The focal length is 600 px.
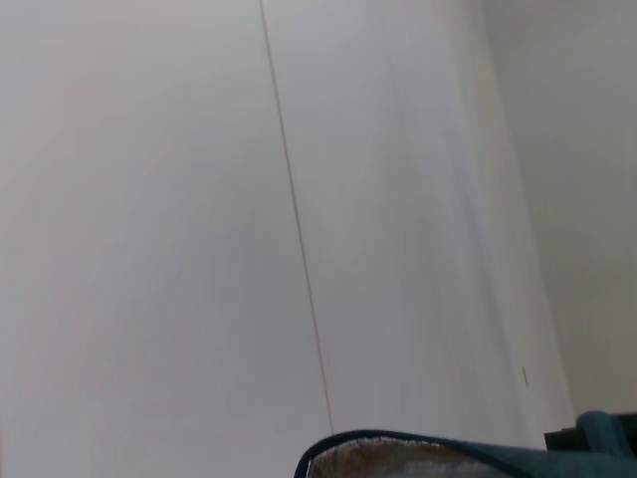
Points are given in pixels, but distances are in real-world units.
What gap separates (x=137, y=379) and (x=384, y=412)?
0.391 meters

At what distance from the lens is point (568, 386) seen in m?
1.506

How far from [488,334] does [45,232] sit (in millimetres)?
880

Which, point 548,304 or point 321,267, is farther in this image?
point 548,304

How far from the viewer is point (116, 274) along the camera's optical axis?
48.5cm

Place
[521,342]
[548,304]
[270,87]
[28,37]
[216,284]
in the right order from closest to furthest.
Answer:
[28,37] → [216,284] → [270,87] → [521,342] → [548,304]

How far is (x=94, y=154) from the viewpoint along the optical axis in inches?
19.37

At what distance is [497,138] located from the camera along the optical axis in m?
1.468

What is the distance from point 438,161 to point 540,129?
60.8 cm

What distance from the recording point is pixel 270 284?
637 mm

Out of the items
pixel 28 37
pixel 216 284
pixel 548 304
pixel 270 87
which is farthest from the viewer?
pixel 548 304

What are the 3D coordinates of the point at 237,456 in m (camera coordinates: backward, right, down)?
(-0.553, -0.068, 0.195)

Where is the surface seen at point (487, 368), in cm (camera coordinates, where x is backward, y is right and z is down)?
(-109.3, 31.4, 22.8)

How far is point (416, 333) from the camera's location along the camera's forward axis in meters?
0.892

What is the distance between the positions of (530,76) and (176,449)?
4.662 ft

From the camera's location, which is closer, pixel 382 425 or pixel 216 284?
pixel 216 284

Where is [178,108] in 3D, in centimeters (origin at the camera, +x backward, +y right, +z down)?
(-58.2, -12.8, -12.8)

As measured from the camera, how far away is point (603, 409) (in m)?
1.460

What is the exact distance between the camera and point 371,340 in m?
0.786

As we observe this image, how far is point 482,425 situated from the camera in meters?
1.027

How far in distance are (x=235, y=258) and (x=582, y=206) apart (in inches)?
46.40

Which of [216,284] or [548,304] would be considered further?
[548,304]

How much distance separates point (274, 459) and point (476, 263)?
2.245 ft
